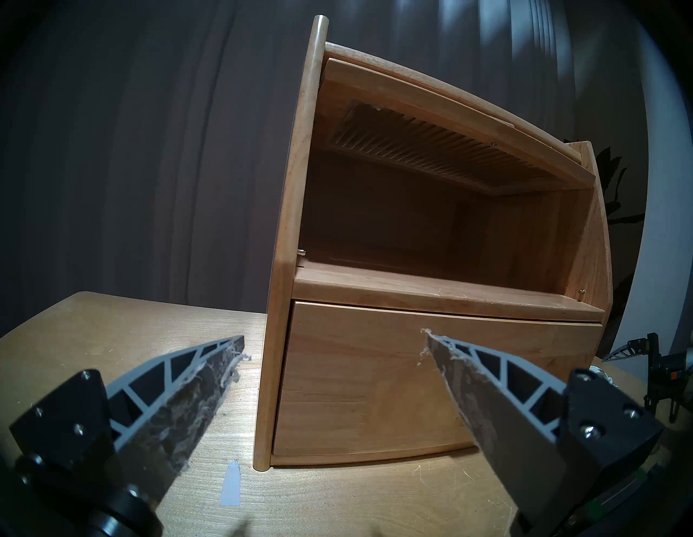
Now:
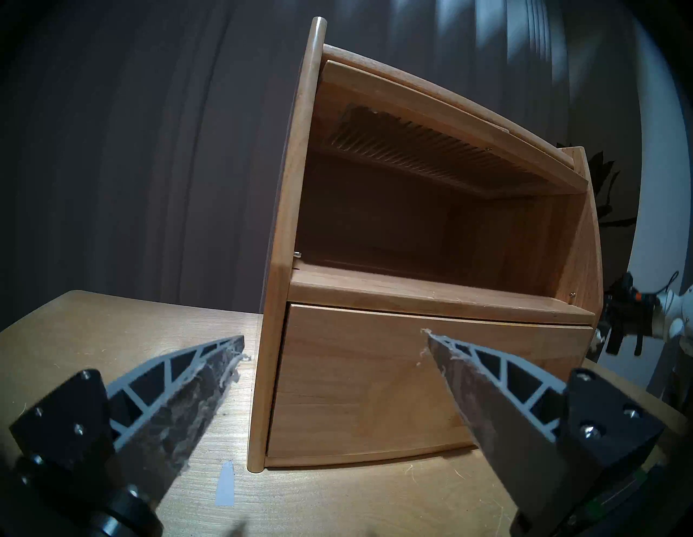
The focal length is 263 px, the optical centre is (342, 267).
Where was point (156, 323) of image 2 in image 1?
[163, 324]
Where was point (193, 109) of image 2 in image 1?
[198, 111]
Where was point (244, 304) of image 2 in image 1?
[252, 304]
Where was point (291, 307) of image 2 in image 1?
[296, 304]
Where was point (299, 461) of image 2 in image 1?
[305, 461]
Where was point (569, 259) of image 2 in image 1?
[578, 256]
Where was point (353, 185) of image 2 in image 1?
[358, 184]
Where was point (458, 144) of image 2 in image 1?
[463, 140]
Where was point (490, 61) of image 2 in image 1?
[494, 58]
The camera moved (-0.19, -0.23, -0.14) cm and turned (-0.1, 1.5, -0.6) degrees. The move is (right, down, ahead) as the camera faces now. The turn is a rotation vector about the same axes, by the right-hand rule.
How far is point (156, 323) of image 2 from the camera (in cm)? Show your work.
Match in image 1: (163, 324)
Lens distortion: too large to triangulate
Estimated depth ≈ 38.8 cm
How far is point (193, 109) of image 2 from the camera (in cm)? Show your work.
Match in image 1: (198, 111)
Lens distortion: too large to triangulate
Estimated depth ≈ 79.2 cm
